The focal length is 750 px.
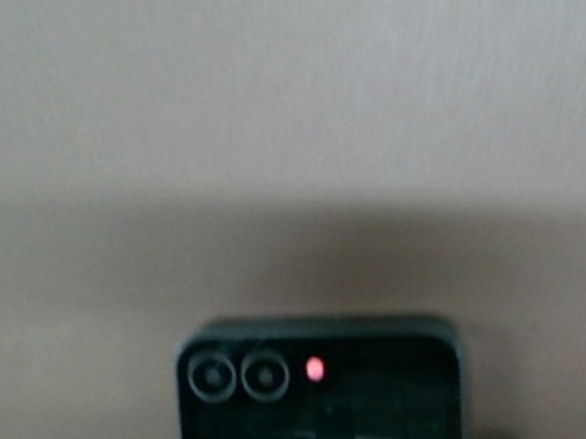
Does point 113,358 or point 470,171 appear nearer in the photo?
point 470,171

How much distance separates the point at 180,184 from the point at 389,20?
0.068m

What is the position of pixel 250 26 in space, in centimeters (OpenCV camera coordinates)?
(-1.0, -4.9, 19.4)

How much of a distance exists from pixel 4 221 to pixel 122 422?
0.063 metres

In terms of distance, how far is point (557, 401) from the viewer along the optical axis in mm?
191

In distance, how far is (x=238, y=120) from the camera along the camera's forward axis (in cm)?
19.7

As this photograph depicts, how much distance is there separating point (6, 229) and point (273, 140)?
0.076 meters

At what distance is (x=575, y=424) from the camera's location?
19.2 cm

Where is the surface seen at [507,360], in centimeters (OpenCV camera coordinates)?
(5.7, 3.8, 19.3)

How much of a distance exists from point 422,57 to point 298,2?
3.4 cm

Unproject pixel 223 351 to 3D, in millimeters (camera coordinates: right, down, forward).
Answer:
(-16, 32, 187)

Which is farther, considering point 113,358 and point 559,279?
point 113,358

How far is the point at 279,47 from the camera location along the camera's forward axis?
0.193 metres

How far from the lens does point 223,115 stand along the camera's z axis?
0.198 m

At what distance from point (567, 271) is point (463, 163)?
3.9cm

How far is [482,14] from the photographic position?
18.3cm

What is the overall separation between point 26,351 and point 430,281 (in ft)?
0.366

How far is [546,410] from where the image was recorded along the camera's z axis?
0.192m

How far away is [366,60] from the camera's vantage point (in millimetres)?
189

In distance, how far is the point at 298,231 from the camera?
0.198 metres
